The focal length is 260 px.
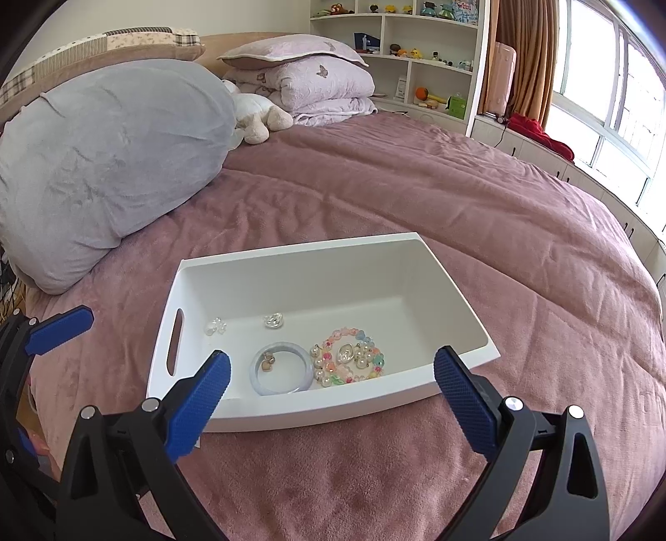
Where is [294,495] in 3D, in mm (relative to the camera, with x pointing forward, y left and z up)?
(166, 34, -197)

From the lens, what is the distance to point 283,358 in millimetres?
281

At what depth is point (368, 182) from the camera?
52.3 cm

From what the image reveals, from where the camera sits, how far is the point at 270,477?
176 mm

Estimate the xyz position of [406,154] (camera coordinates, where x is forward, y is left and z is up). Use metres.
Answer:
(0.632, -0.202, 0.340)

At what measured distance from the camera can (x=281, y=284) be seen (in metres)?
0.294

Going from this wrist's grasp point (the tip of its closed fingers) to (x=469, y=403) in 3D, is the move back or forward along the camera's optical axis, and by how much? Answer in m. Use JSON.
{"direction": "back", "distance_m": 0.057}

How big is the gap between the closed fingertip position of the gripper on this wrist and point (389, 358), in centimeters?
17.7

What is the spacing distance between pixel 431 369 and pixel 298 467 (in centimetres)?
15.1

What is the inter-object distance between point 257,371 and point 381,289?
0.186m

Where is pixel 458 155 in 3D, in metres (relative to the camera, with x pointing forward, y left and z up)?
(0.760, -0.447, 0.431)

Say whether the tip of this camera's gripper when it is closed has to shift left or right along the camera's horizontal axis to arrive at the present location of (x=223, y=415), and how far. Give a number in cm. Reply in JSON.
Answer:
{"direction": "left", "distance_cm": 7.3}

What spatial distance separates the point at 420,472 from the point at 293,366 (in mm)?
180

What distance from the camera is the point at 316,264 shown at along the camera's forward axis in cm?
28.6

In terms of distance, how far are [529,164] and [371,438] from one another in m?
1.262

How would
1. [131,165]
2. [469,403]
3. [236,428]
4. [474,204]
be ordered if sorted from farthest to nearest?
[474,204], [131,165], [236,428], [469,403]

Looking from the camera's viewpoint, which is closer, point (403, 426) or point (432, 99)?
point (403, 426)

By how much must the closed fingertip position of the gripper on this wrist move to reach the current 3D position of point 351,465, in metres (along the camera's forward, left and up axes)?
(0.061, -0.016, -0.139)

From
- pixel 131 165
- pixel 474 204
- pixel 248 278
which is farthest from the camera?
pixel 474 204

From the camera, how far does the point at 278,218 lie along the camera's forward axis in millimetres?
470

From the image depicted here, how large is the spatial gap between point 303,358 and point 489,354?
0.193 metres

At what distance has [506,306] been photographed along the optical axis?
0.316 m

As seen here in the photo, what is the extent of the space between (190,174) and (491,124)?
5.486ft

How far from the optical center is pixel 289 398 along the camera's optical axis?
15.3 cm

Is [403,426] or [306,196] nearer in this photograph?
[403,426]

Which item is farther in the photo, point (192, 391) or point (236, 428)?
point (236, 428)

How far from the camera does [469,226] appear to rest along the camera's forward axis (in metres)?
0.426
